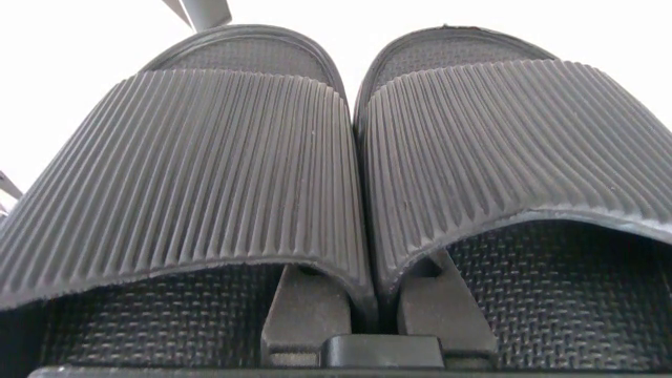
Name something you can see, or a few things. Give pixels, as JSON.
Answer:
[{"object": "black slippers", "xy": [347, 158]}]

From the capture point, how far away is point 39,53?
577 millimetres

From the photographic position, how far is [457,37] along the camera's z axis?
0.434 feet

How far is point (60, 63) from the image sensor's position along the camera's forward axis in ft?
1.870
